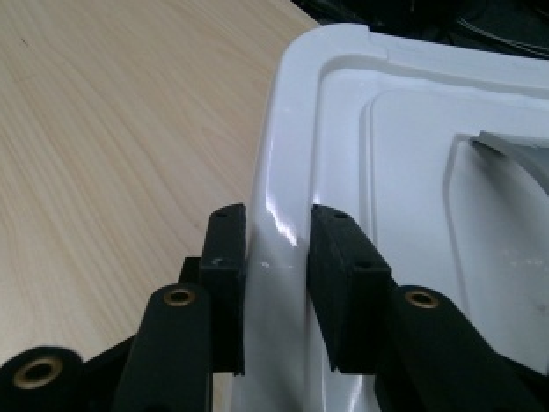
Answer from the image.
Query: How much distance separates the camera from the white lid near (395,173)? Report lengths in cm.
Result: 16.1
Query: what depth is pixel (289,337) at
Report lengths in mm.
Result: 95
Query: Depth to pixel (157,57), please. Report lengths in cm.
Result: 33.4
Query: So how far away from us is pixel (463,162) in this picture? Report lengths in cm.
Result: 17.1
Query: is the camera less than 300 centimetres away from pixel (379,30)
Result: Yes.
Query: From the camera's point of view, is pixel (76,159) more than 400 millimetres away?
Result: No.
